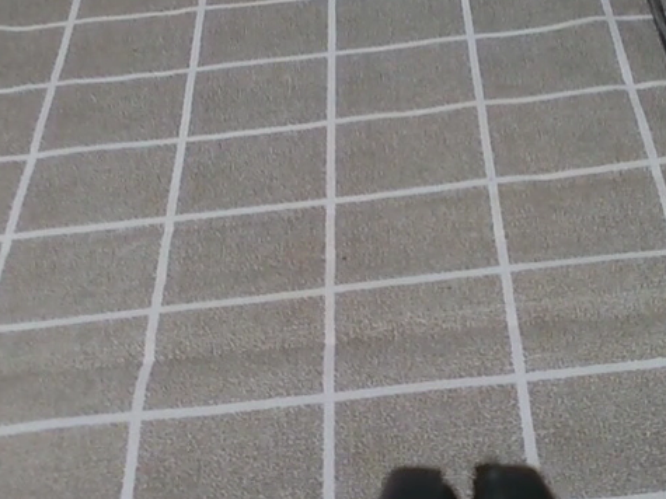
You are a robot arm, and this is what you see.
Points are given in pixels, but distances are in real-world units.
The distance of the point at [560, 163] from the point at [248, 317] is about 0.10 m.
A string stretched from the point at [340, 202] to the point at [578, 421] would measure 0.11 m.
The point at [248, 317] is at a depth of 0.34 m.
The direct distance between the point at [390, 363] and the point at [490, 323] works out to 0.03 m.
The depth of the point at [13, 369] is 0.34 m.
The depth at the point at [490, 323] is 0.32 m.
